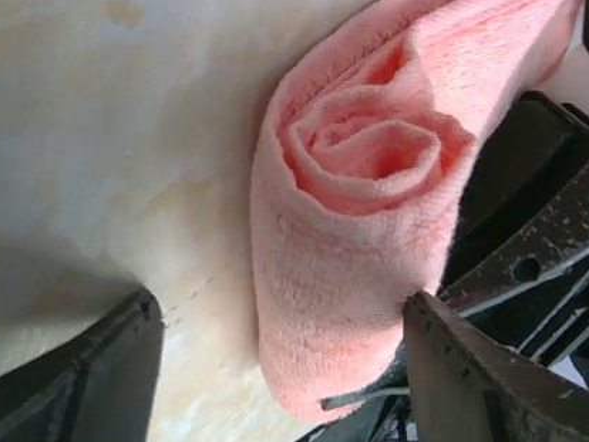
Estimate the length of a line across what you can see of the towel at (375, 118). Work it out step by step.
Real span ~ 4.5 cm
Edges: (290, 72), (470, 170)
Span in the image = sqrt((470 - 290)**2 + (170 - 72)**2) = 205 px
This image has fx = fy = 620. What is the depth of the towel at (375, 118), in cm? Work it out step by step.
Depth = focal length * real span / span in the image = 620 * 4.5 / 205 = 13.6 cm
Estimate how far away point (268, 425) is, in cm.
29.3
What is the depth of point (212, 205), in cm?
14.7
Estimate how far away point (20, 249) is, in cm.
11.0
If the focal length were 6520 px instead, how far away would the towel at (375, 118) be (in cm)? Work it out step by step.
Depth = focal length * real span / span in the image = 6520 * 4.5 / 205 = 143.1 cm
